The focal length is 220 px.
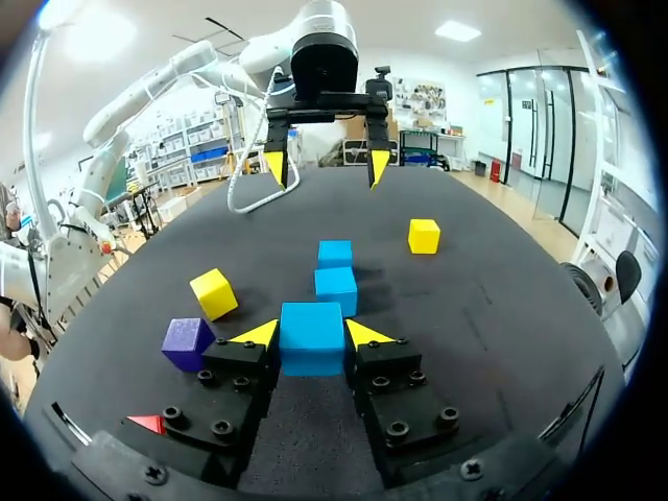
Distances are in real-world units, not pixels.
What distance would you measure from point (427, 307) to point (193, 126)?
5.138 metres

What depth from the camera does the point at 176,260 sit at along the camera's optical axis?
0.848 feet

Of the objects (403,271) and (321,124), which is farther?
(321,124)

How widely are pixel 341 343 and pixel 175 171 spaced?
535.2cm

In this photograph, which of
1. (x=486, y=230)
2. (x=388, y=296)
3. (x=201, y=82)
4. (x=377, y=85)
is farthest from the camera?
(x=377, y=85)

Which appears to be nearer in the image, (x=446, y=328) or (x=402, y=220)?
(x=446, y=328)

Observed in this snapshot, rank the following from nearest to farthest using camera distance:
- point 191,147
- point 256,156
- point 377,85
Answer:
point 377,85
point 256,156
point 191,147

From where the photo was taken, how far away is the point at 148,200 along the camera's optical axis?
3.888 feet

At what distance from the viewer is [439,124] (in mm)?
3593

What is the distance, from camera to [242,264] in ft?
0.794

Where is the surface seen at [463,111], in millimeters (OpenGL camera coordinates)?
(3049, 2788, -3310)

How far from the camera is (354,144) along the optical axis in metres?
3.473

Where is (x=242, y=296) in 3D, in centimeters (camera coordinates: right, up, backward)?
(-7.3, -5.1, -19.6)

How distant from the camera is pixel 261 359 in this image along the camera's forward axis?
0.219 feet

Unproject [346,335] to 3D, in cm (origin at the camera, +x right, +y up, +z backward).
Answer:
(1.2, -4.2, -9.4)

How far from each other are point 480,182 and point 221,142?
198.42 inches

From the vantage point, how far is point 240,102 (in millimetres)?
3569

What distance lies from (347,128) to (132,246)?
3.822 meters

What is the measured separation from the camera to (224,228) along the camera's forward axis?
33.2 centimetres

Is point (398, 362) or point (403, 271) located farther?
point (403, 271)

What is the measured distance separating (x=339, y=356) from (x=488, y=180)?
15.473 ft

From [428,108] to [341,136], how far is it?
196.2cm

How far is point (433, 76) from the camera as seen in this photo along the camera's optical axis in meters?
3.084
